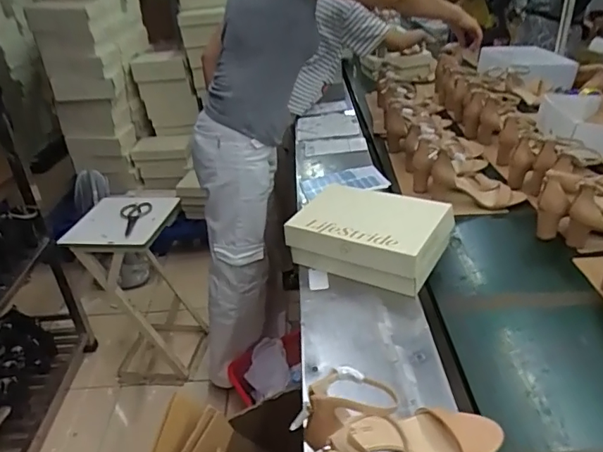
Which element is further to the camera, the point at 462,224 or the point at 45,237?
the point at 45,237

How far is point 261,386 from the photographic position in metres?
1.663

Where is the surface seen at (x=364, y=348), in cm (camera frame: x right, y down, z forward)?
(11.1, 21.5, 85.3)

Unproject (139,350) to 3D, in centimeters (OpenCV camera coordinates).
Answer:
(-64.2, 49.6, 192.8)

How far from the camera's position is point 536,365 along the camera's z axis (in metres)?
0.829

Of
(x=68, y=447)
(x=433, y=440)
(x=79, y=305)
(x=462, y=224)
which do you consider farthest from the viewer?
(x=79, y=305)

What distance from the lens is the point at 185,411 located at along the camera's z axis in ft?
2.957

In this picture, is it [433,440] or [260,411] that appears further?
[260,411]

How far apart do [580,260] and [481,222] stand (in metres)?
0.275

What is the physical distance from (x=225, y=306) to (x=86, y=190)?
1272 millimetres

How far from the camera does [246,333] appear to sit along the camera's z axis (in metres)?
1.666

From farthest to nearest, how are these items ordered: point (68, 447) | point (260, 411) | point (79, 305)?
point (79, 305)
point (68, 447)
point (260, 411)

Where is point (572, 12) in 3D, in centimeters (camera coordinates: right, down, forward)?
(125.3, -98.9, 224.6)

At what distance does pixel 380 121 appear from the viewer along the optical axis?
2.013 m

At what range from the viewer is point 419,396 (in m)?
0.749

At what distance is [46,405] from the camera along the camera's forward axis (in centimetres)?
181.4

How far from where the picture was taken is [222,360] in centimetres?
169.7

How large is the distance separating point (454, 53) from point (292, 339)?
1547 millimetres

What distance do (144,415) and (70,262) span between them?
1.212 meters

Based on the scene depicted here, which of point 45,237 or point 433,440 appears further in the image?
point 45,237

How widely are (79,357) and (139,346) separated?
1.032 ft

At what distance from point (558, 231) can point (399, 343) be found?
1.870 ft

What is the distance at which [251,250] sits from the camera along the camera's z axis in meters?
1.456
